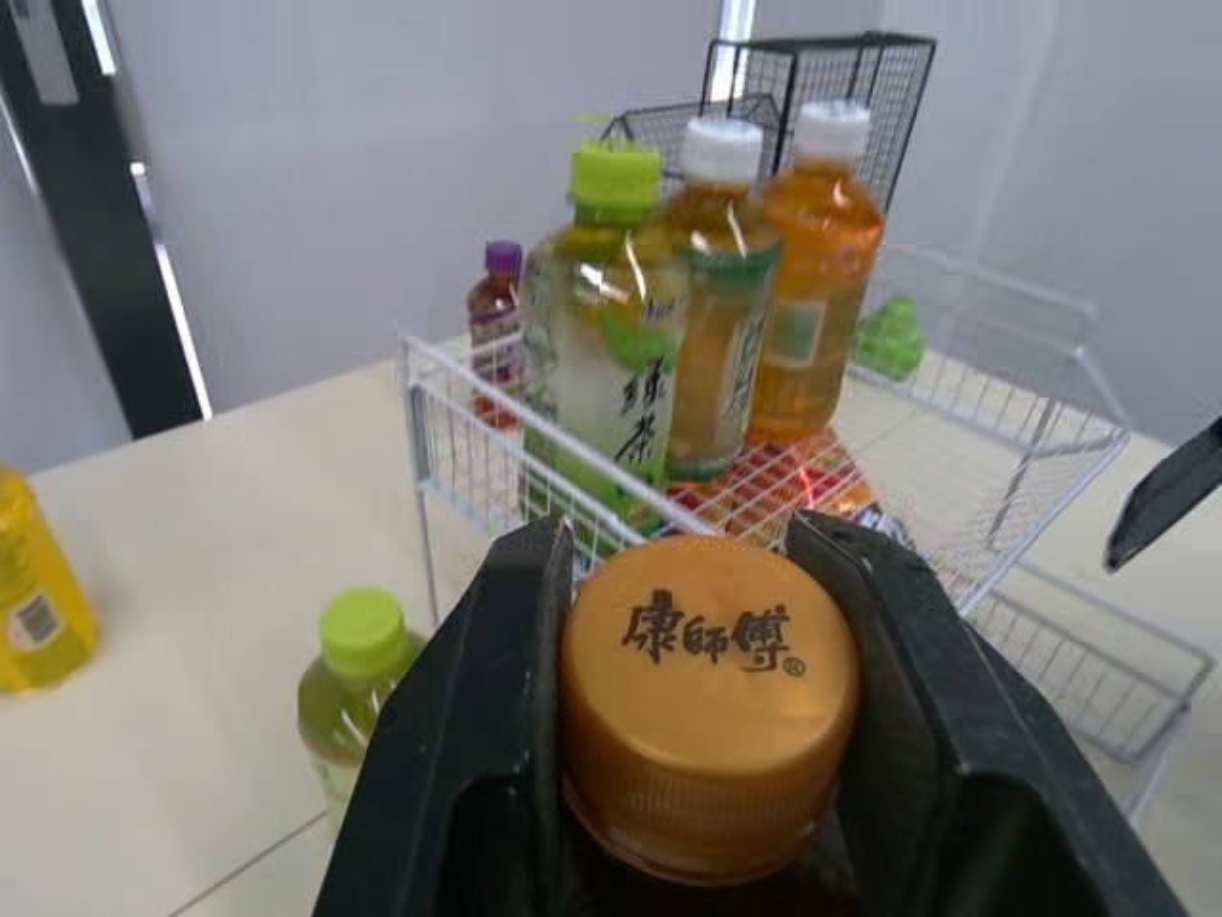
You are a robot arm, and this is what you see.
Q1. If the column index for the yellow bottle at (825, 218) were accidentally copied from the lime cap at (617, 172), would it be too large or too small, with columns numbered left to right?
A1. Too small.

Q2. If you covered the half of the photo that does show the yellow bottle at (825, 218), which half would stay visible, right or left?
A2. Left.

